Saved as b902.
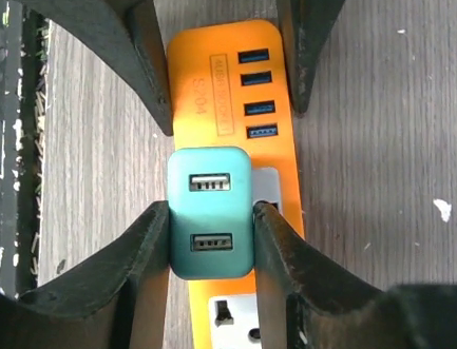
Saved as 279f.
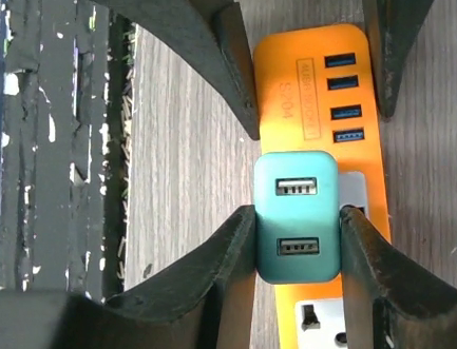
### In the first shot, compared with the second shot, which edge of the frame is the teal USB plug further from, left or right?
right

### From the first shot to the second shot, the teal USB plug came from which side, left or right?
left

